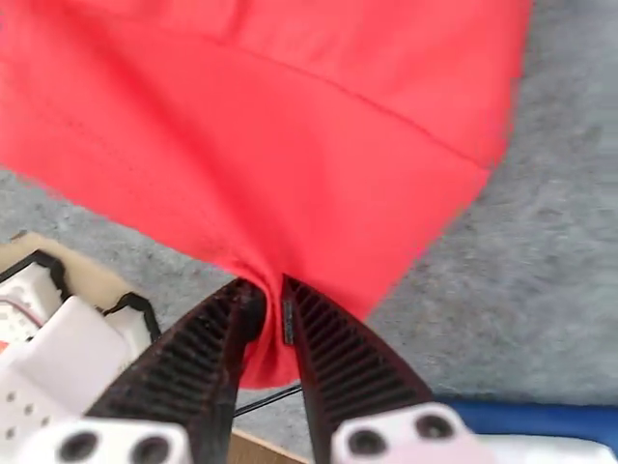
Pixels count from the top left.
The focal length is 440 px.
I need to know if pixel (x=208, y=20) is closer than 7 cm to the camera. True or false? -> False.
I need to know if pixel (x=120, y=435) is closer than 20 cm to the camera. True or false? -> True.
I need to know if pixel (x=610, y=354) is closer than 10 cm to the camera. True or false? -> False.
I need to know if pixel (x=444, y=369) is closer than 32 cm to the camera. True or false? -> True.
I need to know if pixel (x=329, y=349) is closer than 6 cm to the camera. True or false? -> False.
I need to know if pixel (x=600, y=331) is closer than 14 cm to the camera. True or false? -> False.
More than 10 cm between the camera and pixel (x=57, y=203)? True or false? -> True.
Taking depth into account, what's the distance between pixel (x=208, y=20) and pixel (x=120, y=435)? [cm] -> 13.1
